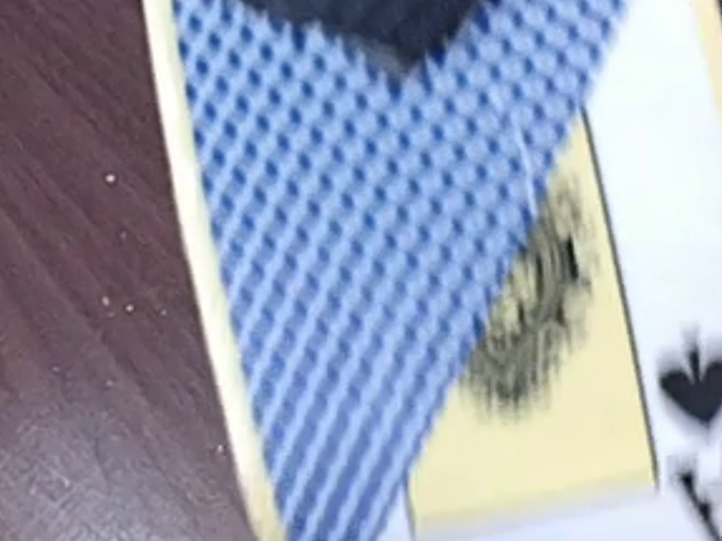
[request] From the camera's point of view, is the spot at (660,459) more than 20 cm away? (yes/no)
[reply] No.
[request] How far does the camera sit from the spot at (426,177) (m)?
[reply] 0.089 m.
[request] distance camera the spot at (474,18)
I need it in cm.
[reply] 8.6 cm.
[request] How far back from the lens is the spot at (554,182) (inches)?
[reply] 3.5 in.
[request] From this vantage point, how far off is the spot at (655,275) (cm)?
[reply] 8.8 cm.
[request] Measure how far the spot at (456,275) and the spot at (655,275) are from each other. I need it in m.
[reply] 0.021 m.
